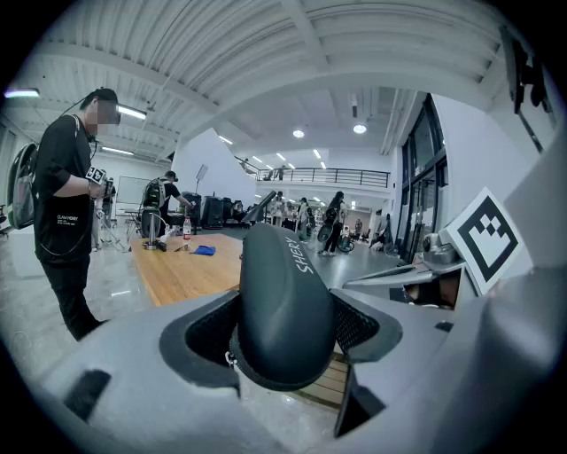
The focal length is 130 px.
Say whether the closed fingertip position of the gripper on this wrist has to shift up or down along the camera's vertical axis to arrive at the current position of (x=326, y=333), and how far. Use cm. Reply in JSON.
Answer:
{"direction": "down", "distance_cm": 2.2}

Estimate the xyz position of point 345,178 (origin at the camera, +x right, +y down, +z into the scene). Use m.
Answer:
(3.015, -2.312, 5.910)

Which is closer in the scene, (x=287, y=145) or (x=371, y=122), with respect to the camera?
(x=371, y=122)

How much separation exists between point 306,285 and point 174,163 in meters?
4.178

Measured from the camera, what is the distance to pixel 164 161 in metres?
3.868

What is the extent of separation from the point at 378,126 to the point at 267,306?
6448 millimetres

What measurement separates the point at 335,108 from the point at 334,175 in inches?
119.46

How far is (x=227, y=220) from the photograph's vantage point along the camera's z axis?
15.963 feet

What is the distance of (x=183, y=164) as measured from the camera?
2.965 m

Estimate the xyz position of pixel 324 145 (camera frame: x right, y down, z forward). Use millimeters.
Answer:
(1950, -3813, 5616)

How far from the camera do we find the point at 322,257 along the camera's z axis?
10.130ft

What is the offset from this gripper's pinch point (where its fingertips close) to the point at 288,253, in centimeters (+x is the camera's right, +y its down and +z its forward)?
(-0.4, -3.1, 0.3)

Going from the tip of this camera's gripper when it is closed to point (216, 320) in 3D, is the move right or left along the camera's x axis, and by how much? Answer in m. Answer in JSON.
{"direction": "left", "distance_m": 0.052}

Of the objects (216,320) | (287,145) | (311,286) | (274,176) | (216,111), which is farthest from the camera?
(274,176)

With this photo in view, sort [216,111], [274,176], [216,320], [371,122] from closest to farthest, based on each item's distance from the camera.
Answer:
1. [216,320]
2. [216,111]
3. [371,122]
4. [274,176]

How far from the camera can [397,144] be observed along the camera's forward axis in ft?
13.266

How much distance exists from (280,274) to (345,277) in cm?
239.7

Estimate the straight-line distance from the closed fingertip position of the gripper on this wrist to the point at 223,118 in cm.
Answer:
292.2

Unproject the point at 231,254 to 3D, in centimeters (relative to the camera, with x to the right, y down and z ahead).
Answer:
(-39.6, 21.1, 97.9)

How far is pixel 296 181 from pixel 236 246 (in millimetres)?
6069

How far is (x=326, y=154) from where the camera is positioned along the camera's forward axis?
6.052m

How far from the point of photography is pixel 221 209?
4.291m

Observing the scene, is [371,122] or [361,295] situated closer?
[361,295]

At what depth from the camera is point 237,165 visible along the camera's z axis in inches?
202.70

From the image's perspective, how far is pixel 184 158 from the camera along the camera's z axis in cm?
293.5

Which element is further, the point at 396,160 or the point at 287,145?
the point at 287,145

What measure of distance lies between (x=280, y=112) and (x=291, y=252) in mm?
5887
